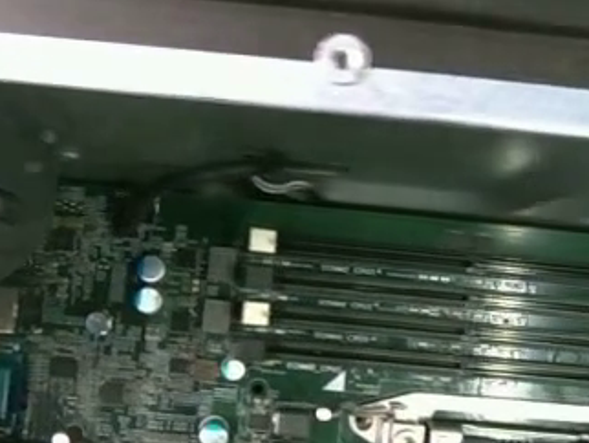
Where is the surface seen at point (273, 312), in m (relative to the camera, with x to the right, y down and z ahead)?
(-0.006, 0.027, 0.213)

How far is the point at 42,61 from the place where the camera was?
0.07m

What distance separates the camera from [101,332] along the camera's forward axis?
0.21 m

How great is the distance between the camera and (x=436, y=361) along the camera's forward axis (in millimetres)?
218

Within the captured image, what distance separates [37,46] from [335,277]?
0.16 metres

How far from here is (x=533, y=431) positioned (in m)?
0.22

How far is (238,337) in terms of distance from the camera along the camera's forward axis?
0.21m

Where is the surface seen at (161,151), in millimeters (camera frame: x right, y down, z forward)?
(-31, -16, 168)

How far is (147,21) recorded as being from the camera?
7.0 cm

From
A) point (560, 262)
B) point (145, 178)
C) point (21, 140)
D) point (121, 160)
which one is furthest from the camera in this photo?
point (560, 262)

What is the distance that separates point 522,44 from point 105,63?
41 mm

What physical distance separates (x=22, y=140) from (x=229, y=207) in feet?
0.27

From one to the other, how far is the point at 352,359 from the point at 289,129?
0.10 metres

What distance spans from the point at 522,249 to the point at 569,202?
0.098ft

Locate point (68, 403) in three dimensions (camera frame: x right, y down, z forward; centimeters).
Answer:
(-6.7, 5.4, 20.9)

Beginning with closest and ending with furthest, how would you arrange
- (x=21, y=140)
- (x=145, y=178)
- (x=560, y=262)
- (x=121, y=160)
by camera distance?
(x=21, y=140), (x=121, y=160), (x=145, y=178), (x=560, y=262)

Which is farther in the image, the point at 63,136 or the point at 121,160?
the point at 121,160

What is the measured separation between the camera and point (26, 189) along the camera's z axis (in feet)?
0.50

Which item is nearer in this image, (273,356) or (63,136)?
(63,136)

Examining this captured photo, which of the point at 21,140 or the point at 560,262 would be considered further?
the point at 560,262

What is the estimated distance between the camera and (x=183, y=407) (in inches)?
8.34

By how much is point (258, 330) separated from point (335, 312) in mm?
24

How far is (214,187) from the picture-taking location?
21.2cm
